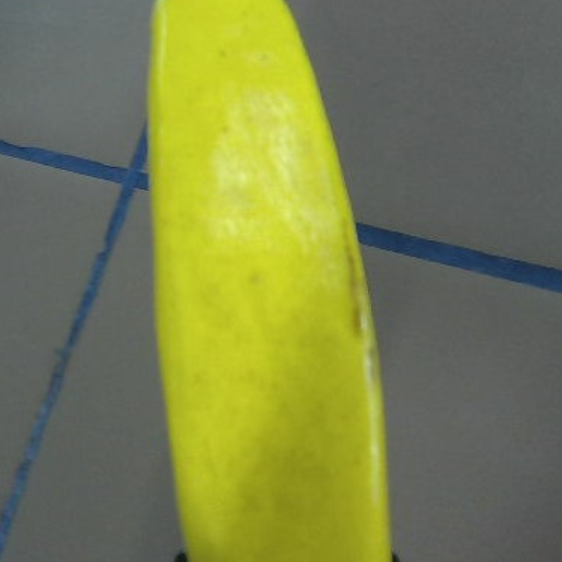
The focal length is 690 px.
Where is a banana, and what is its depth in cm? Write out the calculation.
Location: (266, 332)
Edge pixels: (155, 279), (359, 255)
Size in pixels = √((359 - 155)² + (279 - 255)²) = 205 px
Actual size ≈ 3.9 cm
Distance from the camera = focal length · actual size / size in pixels = 690 · 3.9 / 205 = 13.1 cm
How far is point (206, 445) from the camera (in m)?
0.121
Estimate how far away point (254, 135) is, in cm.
13.0
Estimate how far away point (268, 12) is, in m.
0.145
